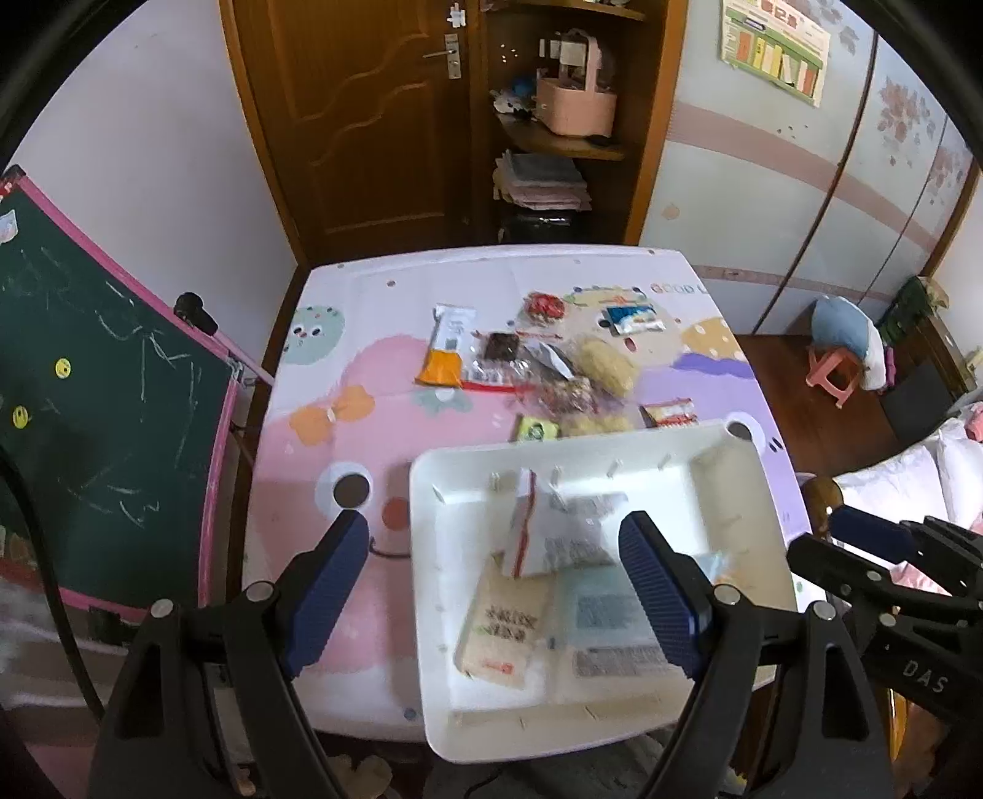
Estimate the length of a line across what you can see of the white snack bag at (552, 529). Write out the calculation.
Physical span ≈ 7.9 cm
Endpoints: (511, 521), (604, 539)
Span in pixels = √((604 - 511)² + (539 - 521)²) = 95 px
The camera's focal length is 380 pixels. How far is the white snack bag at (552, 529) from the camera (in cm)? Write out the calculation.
Depth = focal length × physical span / span in pixels = 380 × 7.9 / 95 = 31.6 cm
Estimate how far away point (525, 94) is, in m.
0.92
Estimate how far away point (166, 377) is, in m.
0.45
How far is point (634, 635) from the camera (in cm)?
24.9
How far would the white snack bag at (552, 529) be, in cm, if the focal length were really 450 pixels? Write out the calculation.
Depth = focal length × physical span / span in pixels = 450 × 7.9 / 95 = 37.4 cm
